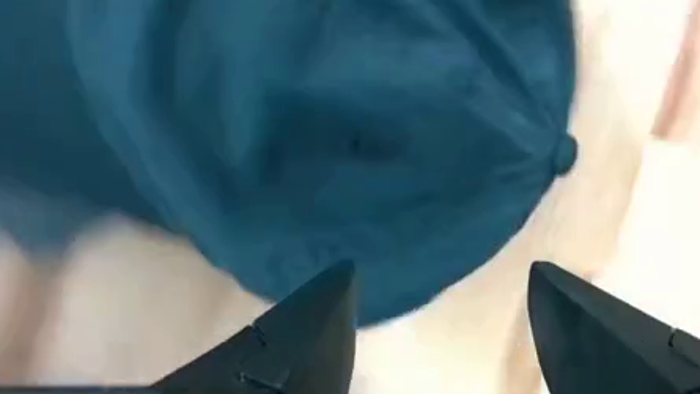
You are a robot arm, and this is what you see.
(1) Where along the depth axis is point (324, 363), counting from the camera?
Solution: 3.1 in.
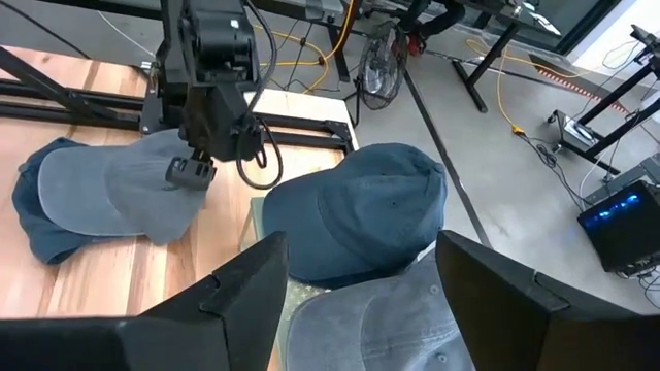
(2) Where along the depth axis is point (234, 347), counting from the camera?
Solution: 2.5 in.
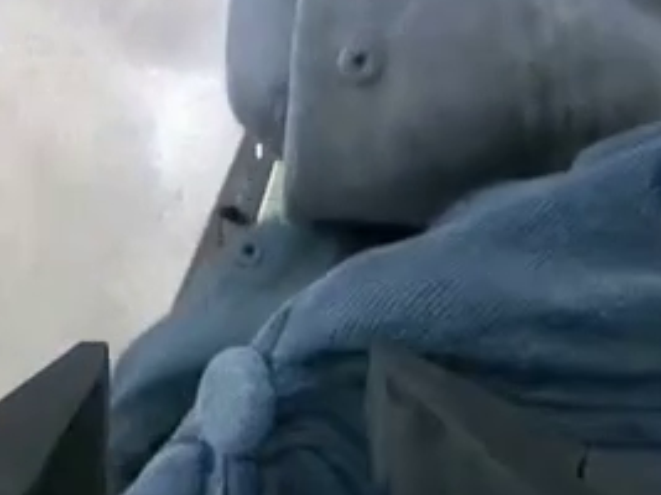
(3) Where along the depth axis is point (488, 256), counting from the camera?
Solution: 4.8 in.
